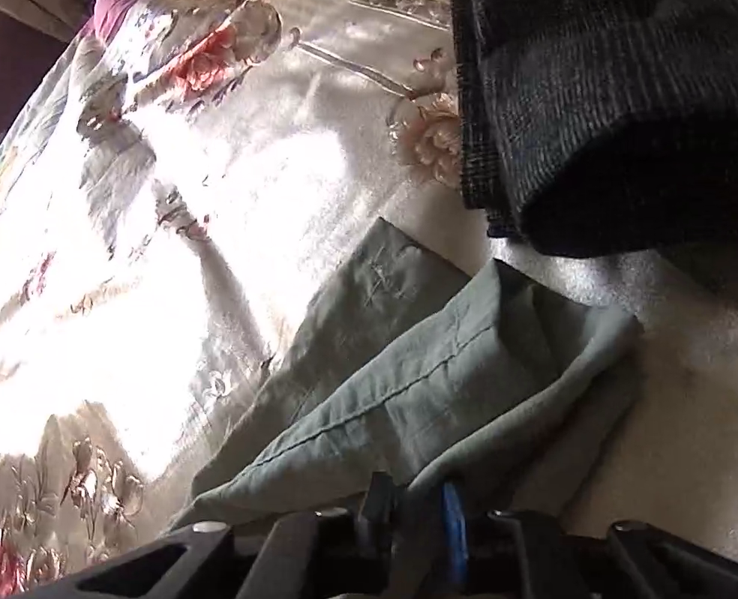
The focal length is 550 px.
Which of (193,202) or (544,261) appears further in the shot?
(193,202)

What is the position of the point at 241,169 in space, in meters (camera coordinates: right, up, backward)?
(-0.076, 0.078, -0.324)

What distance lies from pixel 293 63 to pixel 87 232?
9.32 inches

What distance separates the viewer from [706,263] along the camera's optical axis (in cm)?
14.8

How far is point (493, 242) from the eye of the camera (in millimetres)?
181

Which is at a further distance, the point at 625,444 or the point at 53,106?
the point at 53,106

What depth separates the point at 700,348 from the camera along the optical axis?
142mm

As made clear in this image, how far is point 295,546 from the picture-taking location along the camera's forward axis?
77mm

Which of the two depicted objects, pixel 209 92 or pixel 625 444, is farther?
pixel 209 92

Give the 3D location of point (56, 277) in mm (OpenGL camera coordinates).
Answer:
(-282, 26, -449)

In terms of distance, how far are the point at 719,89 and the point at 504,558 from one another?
108mm

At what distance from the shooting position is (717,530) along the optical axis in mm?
120

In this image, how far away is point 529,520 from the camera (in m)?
0.085

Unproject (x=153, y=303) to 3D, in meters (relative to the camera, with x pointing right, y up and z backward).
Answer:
(-0.133, 0.000, -0.326)

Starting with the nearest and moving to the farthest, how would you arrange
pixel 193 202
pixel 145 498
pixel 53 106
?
1. pixel 145 498
2. pixel 193 202
3. pixel 53 106

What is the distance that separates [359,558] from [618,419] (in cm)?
8.4

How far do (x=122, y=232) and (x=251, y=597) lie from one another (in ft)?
1.285

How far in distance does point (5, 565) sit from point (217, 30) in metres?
0.451

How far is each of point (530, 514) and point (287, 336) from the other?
171mm

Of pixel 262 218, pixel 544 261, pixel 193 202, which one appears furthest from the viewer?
pixel 193 202

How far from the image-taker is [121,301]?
1.163 feet

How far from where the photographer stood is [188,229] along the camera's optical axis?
0.346 metres

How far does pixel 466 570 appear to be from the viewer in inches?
3.25
